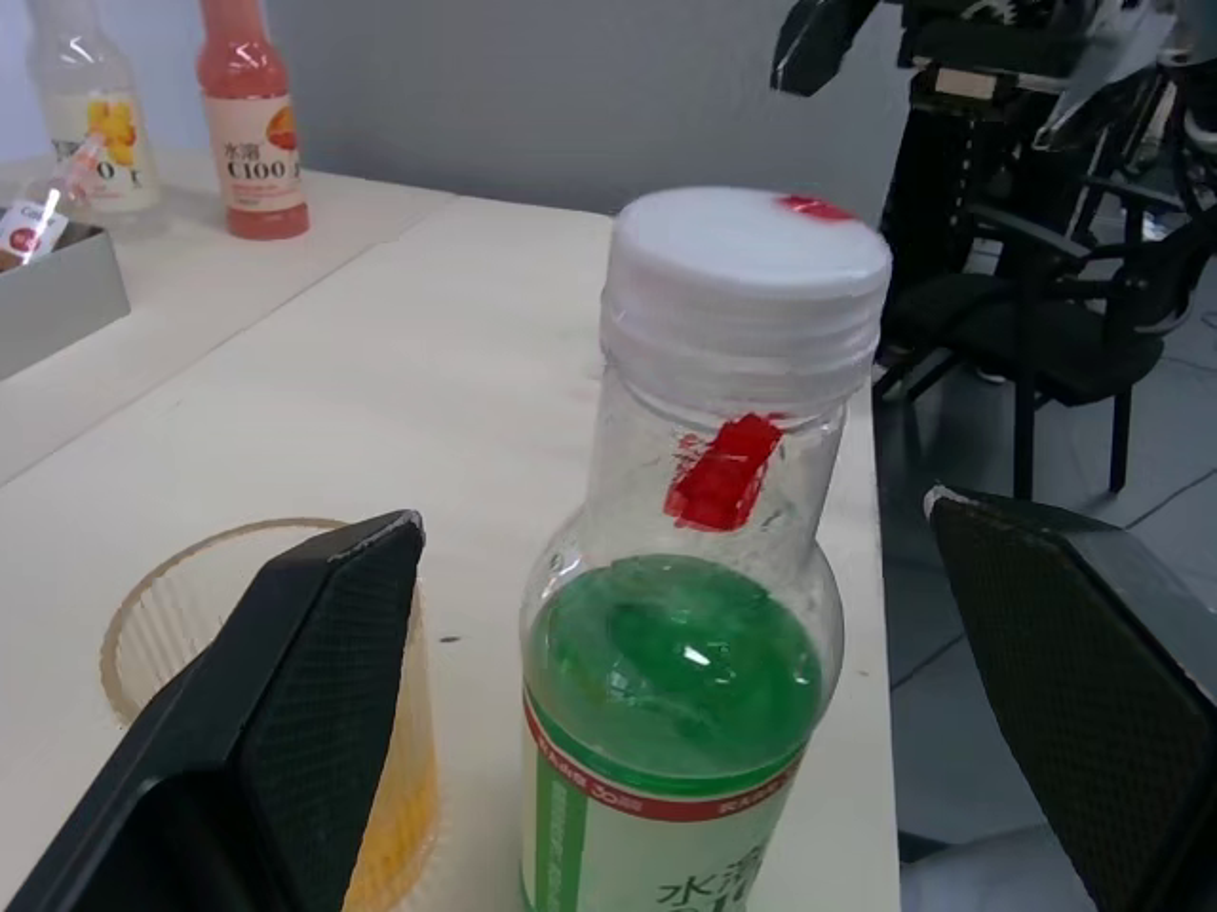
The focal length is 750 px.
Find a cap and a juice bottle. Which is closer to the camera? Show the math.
Cap: at (742, 293), depth ≈ 9.1 cm
Juice bottle: at (82, 76), depth ≈ 50.2 cm
Comparison: 9.1 < 50.2
Answer: cap
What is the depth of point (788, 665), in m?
0.133
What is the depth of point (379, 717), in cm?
8.0
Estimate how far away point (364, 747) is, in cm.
7.6
